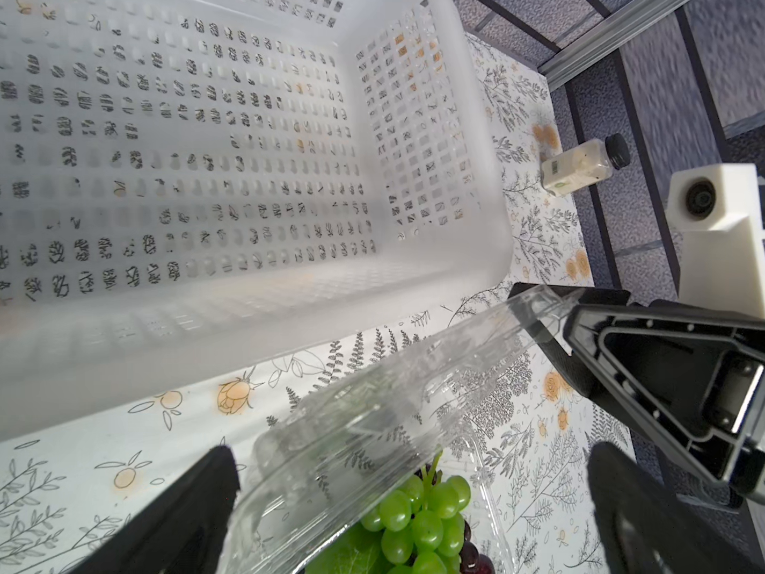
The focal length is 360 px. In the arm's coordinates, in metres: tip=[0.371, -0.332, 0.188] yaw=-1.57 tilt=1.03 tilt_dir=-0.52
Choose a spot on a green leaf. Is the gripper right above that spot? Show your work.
Green leaf: at (350, 554)
Spot straight below the gripper: (227, 428)
Offset right in the picture ≈ 0.063 m
Offset up in the picture ≈ -0.060 m
Picture right, in the arm's axes = (cos(yaw), sin(yaw)) = (cos(-1.57), sin(-1.57)) = (0.001, -1.000)
Picture up, in the arm's axes = (-sin(yaw), cos(yaw)) = (1.000, 0.001)
Move = offset right × picture right + offset up × picture up = 0.063 × (0.001, -1.000) + (-0.060) × (1.000, 0.001) = (-0.060, -0.063) m
New position = tip + move = (0.371, -0.332) + (-0.060, -0.063) = (0.311, -0.395) m
Length of the move = √((-0.060)² + (-0.063)²) = 0.087 m
Lined up (within 0.02 m)? 0.087 ≥ 0.02, so no
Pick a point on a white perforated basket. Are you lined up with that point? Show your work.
White perforated basket: at (193, 171)
Spot straight below the gripper: (227, 428)
Offset right in the picture ≈ -0.047 m
Offset up in the picture ≈ 0.140 m
Picture right, in the arm's axes = (cos(yaw), sin(yaw)) = (cos(-1.57), sin(-1.57)) = (0.001, -1.000)
Picture up, in the arm's axes = (-sin(yaw), cos(yaw)) = (1.000, 0.001)
Move = offset right × picture right + offset up × picture up = -0.047 × (0.001, -1.000) + 0.140 × (1.000, 0.001) = (0.140, 0.047) m
New position = tip + move = (0.371, -0.332) + (0.140, 0.047) = (0.511, -0.285) m
Length of the move = √(0.140² + 0.047²) = 0.148 m
Lined up (within 0.02 m)? 0.148 ≥ 0.02, so no
